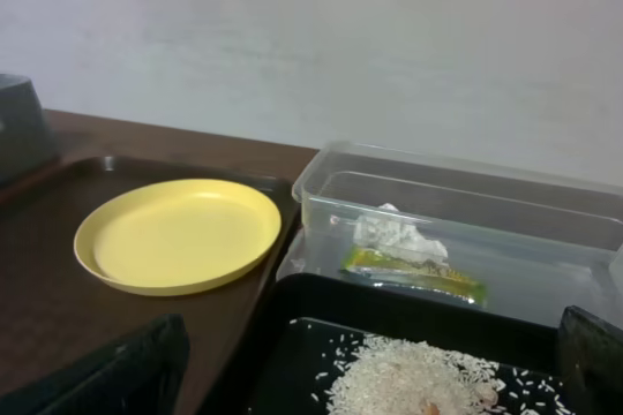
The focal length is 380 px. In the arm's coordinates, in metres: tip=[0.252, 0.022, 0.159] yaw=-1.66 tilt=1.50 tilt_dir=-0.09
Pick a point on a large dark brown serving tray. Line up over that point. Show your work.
Large dark brown serving tray: at (64, 312)
Going straight down, the gripper lands: below the picture
Gap right in the picture ~ -0.226 m
Gap up in the picture ~ 0.145 m
Picture right, in the arm's axes = (cos(yaw), sin(yaw)) = (cos(-1.66), sin(-1.66)) = (-0.089, -0.996)
Picture up, in the arm's axes = (-sin(yaw), cos(yaw)) = (0.996, -0.089)
Move = gap right * picture right + gap up * picture up = -0.226 * (-0.089, -0.996) + 0.145 * (0.996, -0.089) = (0.165, 0.212) m
Goal = tip + move = (0.252, 0.022) + (0.165, 0.212) = (0.417, 0.234) m
Distance to move = sqrt(0.165**2 + 0.212**2) = 0.269 m
Lined up before moving (within 0.02 m)? 0.269 >= 0.02, so no
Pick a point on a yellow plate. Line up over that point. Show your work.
Yellow plate: at (179, 235)
Going straight down, the gripper lands: below the picture
Gap right in the picture ~ -0.179 m
Gap up in the picture ~ 0.248 m
Picture right, in the arm's axes = (cos(yaw), sin(yaw)) = (cos(-1.66), sin(-1.66)) = (-0.089, -0.996)
Picture up, in the arm's axes = (-sin(yaw), cos(yaw)) = (0.996, -0.089)
Move = gap right * picture right + gap up * picture up = -0.179 * (-0.089, -0.996) + 0.248 * (0.996, -0.089) = (0.263, 0.156) m
Goal = tip + move = (0.252, 0.022) + (0.263, 0.156) = (0.515, 0.178) m
Distance to move = sqrt(0.263**2 + 0.156**2) = 0.306 m
Lined up before moving (within 0.02 m)? 0.306 >= 0.02, so no
